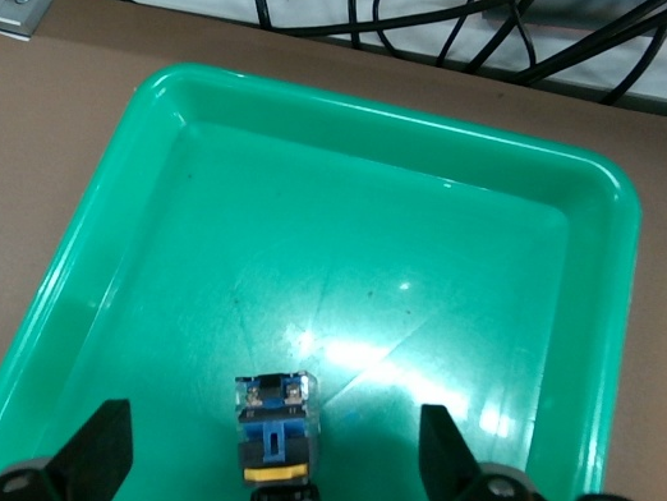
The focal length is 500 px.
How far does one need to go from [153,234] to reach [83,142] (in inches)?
3.00

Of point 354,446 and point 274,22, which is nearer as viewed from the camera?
point 354,446

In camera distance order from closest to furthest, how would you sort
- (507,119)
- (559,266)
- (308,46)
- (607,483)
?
1. (607,483)
2. (559,266)
3. (507,119)
4. (308,46)

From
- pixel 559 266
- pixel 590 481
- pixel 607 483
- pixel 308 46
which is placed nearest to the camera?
pixel 590 481

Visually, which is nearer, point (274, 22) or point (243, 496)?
point (243, 496)

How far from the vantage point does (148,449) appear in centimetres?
22.6

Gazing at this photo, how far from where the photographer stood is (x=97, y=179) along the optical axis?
238 millimetres

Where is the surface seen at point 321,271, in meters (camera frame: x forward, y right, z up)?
(0.245, -0.006, -0.010)

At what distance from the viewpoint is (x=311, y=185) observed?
258 millimetres

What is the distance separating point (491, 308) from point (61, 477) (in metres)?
0.185

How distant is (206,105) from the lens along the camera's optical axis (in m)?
0.262

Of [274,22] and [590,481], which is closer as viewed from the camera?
[590,481]

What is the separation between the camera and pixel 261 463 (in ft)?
0.589

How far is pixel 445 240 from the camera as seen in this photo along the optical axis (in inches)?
9.67

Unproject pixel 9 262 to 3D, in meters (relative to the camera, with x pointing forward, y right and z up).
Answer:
(0.257, -0.175, -0.007)

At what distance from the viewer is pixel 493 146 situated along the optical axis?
9.13 inches

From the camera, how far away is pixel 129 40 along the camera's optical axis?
296 millimetres

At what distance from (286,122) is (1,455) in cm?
20.7

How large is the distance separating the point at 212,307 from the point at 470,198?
14.0cm

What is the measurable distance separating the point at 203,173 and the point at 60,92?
0.365ft

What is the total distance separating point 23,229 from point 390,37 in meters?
0.235

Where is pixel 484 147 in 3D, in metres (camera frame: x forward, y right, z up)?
(0.234, 0.071, 0.049)

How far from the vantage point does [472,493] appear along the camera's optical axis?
0.106 meters
